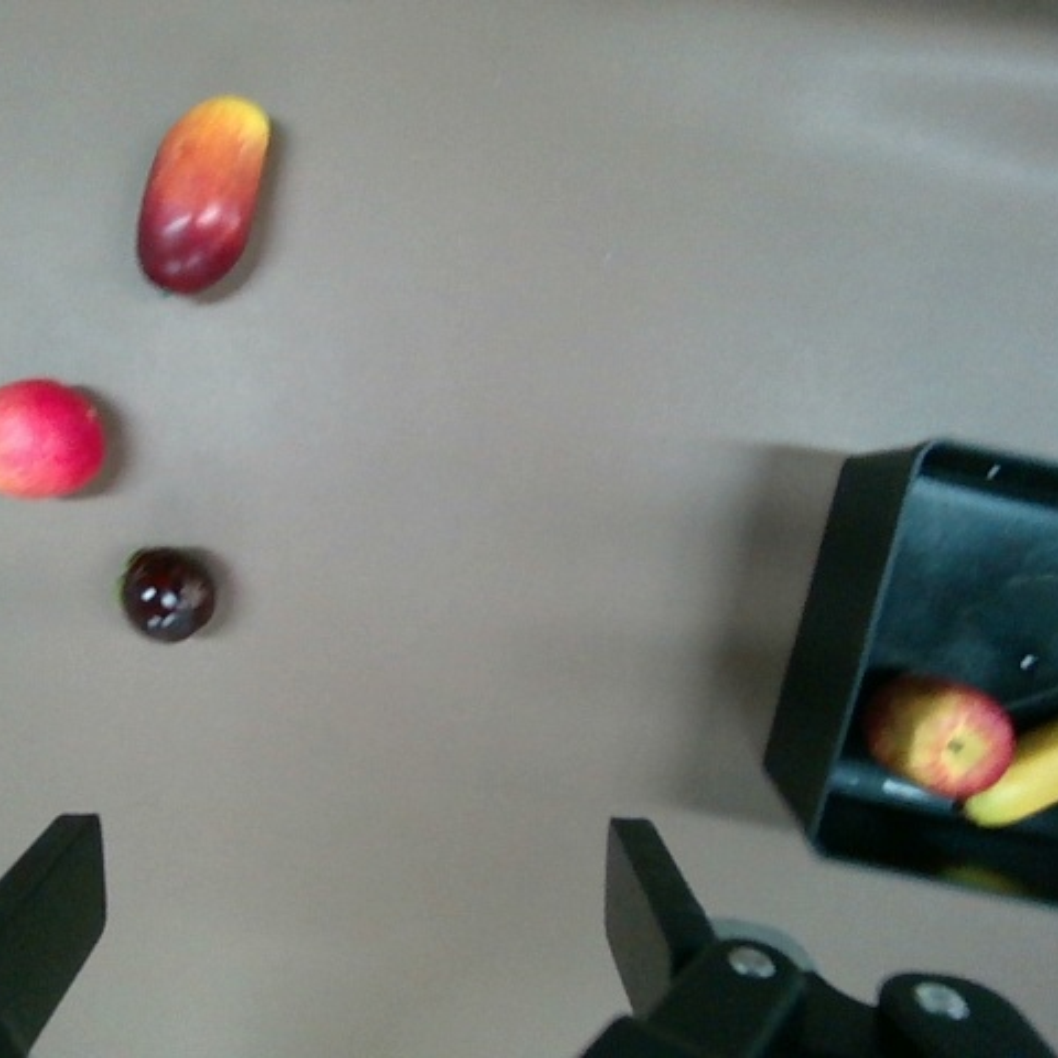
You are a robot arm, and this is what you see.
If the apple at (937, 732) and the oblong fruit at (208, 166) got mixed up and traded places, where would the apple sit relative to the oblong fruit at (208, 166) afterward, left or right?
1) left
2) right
1) left
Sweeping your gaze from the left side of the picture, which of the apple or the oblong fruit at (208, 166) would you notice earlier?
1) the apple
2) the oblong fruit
2) the oblong fruit
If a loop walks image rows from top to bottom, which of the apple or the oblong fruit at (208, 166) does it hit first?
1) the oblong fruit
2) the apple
1) the oblong fruit
